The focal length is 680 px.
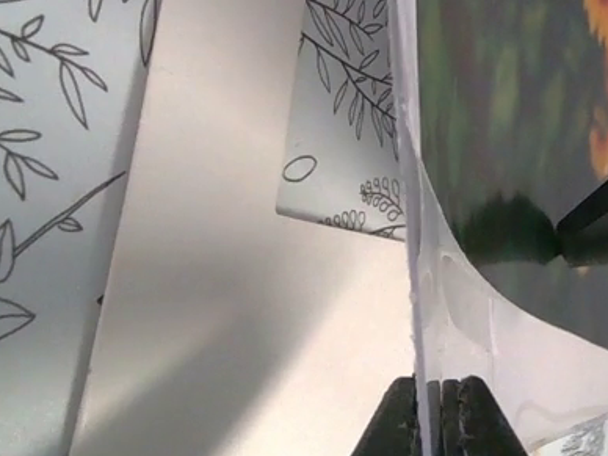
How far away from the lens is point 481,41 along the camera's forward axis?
15.1 centimetres

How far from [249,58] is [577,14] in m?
0.143

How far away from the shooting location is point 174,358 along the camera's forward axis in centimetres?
9.5

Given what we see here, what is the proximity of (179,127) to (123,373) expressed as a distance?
0.031 meters

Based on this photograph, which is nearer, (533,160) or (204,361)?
(204,361)

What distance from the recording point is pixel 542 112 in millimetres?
183

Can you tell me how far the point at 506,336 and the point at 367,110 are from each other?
0.084 m

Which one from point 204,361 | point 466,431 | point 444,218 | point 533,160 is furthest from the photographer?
point 533,160

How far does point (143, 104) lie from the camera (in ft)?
0.285

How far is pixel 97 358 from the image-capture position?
8.6 centimetres

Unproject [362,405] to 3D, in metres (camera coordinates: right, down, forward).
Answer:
(0.011, 0.033, 0.129)

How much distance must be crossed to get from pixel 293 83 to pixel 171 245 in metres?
0.032

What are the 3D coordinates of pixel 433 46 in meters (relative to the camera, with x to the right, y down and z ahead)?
(0.027, -0.037, 0.135)

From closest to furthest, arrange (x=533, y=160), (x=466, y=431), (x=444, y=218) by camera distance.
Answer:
(x=466, y=431) → (x=444, y=218) → (x=533, y=160)

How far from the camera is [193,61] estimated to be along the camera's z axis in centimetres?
9.2

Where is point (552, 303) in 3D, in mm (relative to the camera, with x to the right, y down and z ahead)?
(75, 23, 199)

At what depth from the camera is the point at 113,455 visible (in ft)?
0.293

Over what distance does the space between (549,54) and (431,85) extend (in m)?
0.067

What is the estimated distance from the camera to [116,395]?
3.50 inches

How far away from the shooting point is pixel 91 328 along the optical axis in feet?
0.279

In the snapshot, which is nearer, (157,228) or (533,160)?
(157,228)

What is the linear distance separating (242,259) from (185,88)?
1.02 inches

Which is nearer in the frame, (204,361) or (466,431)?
(466,431)
